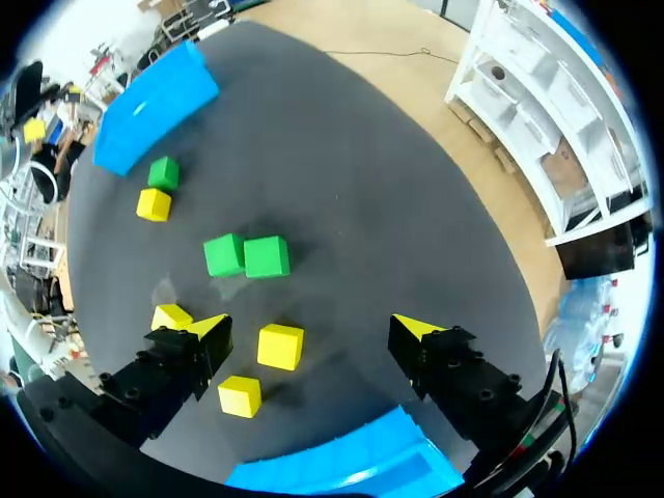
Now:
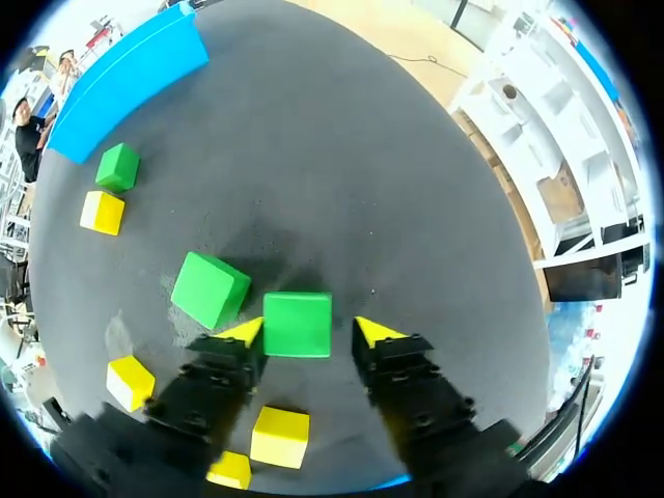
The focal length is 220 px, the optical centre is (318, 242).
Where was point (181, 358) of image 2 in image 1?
[217, 303]
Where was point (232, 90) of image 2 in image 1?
[244, 114]
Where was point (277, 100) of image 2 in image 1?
[277, 119]
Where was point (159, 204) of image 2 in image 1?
[199, 198]
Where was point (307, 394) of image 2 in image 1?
[308, 319]
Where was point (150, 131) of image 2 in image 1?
[183, 147]
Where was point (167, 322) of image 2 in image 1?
[208, 279]
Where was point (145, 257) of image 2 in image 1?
[191, 235]
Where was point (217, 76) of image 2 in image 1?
[229, 102]
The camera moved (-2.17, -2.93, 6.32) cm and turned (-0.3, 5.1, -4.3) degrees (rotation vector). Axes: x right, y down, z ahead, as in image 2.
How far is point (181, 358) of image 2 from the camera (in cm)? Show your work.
Match in image 1: (217, 303)
Lens distortion: too large to triangulate
Depth ≈ 11.0 cm
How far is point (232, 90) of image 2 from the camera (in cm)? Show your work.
Match in image 1: (244, 114)
Lens distortion: too large to triangulate
Depth ≈ 14.5 cm
